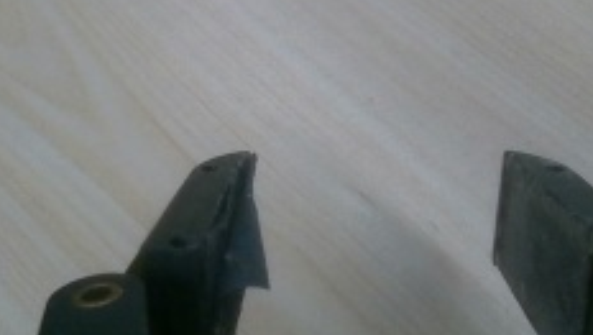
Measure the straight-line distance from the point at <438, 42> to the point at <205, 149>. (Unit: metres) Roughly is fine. That's roughly 0.07 metres.
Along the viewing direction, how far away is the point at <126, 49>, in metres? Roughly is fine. The depth is 0.16 metres.
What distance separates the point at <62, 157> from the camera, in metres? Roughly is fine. About 0.15 metres from the camera.
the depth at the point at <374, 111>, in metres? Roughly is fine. The depth is 0.15 metres.
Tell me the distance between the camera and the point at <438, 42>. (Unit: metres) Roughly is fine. I'd estimate 0.15 metres.
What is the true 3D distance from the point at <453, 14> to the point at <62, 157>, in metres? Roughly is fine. Approximately 0.12 metres.
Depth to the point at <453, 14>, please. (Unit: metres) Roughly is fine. I'd estimate 0.16 metres.
